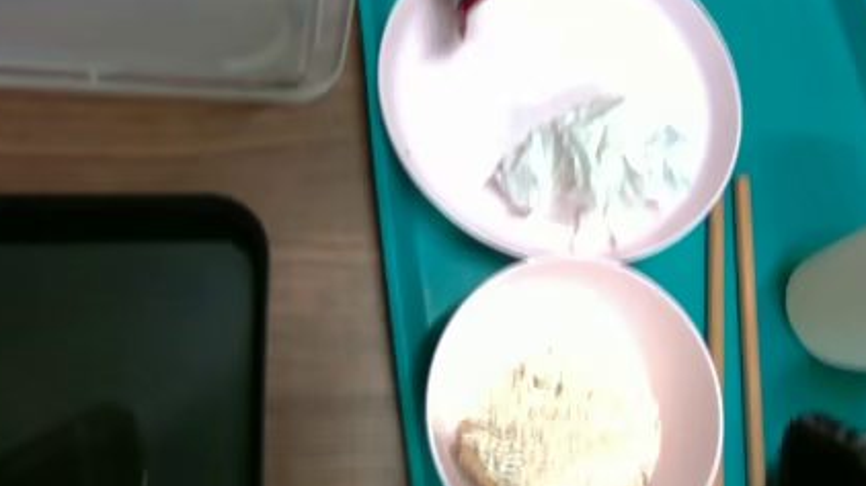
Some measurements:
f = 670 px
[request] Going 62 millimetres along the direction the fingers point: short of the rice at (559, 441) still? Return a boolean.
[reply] True
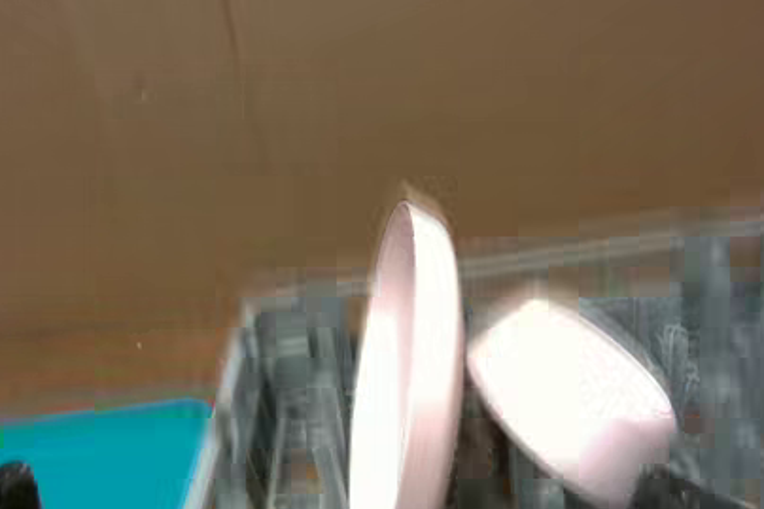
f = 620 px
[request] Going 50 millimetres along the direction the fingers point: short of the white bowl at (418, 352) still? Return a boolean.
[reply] True
